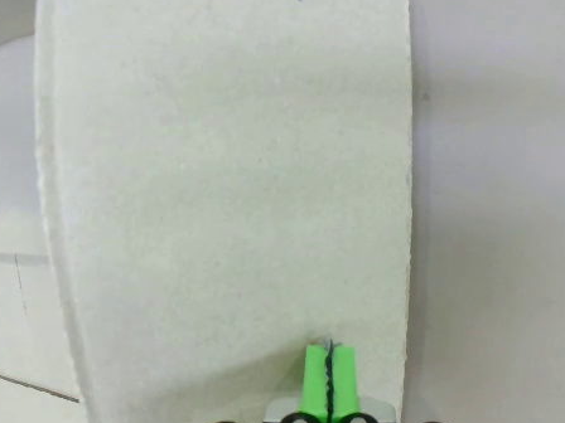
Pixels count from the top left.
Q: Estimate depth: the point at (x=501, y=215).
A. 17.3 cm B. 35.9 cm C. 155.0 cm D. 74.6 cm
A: A
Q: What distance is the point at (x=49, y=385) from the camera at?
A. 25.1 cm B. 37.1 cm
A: A
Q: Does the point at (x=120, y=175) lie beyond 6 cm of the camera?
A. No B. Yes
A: B
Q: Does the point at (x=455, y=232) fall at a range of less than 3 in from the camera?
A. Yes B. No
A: B
